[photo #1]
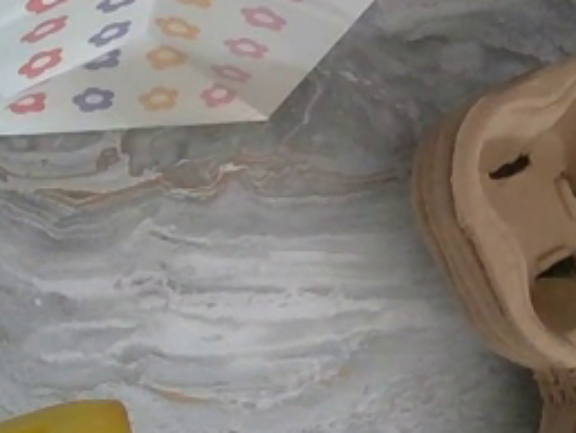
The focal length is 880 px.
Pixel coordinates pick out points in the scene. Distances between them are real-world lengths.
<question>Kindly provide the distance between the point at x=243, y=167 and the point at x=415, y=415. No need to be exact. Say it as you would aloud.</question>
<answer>Twelve centimetres</answer>
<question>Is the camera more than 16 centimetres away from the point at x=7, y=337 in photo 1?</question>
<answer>Yep</answer>
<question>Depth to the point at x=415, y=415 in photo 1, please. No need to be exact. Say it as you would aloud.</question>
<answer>Thirty-six centimetres</answer>
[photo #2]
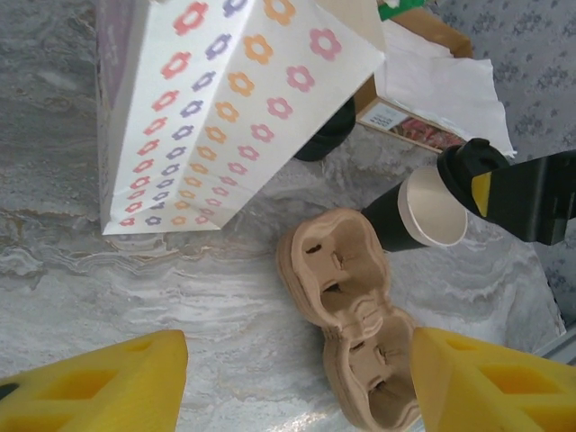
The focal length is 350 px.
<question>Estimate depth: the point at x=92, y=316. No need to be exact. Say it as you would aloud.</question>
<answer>Thirty centimetres</answer>
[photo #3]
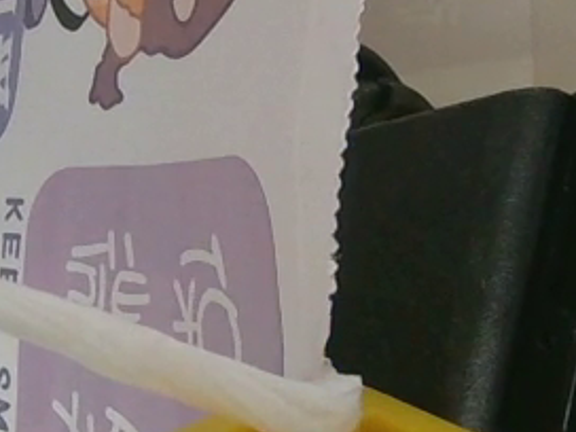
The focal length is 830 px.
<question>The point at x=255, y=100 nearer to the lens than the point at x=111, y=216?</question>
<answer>Yep</answer>
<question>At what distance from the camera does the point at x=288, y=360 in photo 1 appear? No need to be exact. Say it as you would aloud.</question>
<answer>Thirty-five centimetres</answer>
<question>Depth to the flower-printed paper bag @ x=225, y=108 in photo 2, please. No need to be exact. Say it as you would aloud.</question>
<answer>Twenty centimetres</answer>
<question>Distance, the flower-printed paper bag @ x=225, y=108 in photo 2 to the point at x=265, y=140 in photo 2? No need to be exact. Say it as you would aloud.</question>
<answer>Three centimetres</answer>
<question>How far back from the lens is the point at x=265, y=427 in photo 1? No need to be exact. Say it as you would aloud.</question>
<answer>Thirty-four centimetres</answer>
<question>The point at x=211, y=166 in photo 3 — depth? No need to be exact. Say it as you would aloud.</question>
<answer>Eleven centimetres</answer>
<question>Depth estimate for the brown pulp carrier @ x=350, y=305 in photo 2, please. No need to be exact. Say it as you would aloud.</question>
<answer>Thirty-four centimetres</answer>
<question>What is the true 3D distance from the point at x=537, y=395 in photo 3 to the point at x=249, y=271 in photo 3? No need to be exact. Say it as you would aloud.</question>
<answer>Four centimetres</answer>
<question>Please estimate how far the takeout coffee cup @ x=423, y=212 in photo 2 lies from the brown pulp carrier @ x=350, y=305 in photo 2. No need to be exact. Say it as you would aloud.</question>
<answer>Sixteen centimetres</answer>
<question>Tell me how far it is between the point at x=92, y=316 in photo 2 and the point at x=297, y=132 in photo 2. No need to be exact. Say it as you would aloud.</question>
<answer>Twenty-four centimetres</answer>
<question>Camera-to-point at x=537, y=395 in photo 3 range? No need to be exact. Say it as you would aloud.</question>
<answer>Ten centimetres</answer>
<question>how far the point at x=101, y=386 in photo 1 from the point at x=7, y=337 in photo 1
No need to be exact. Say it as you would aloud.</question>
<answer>Four centimetres</answer>
